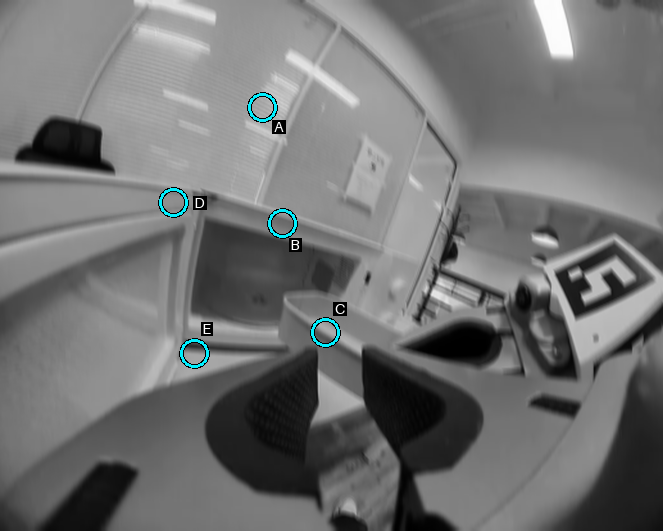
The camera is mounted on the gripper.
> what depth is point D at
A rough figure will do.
14 cm
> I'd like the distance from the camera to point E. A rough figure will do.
27 cm
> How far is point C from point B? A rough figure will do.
18 cm
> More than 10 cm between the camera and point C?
Yes
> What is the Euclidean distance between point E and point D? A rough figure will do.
26 cm
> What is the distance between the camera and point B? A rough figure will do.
28 cm
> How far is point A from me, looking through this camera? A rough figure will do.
82 cm
